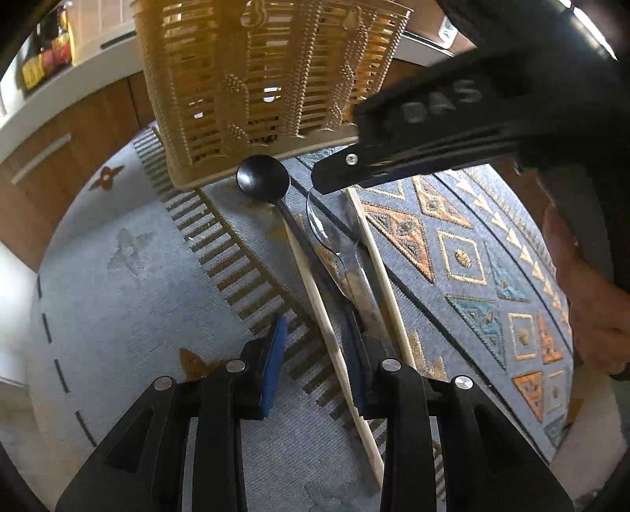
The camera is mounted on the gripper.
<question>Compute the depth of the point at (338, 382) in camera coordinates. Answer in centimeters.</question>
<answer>Roughly 11.7 centimeters.</answer>
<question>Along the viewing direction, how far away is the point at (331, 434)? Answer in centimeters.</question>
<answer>Roughly 10.3 centimeters.</answer>
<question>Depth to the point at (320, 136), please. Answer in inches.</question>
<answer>Roughly 7.3 inches.</answer>
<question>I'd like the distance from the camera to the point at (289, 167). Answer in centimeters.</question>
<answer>Roughly 18.3 centimeters.</answer>
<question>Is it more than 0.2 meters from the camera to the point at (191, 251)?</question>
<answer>No.</answer>
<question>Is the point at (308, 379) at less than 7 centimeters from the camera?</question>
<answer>No.</answer>
